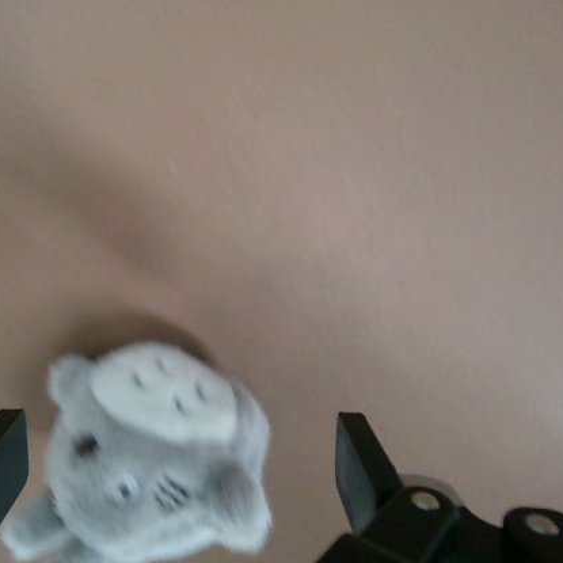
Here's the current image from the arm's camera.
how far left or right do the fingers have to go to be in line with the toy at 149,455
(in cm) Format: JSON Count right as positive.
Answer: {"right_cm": -1.4}
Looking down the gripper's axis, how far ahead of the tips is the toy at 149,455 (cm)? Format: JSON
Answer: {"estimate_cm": 2.7}
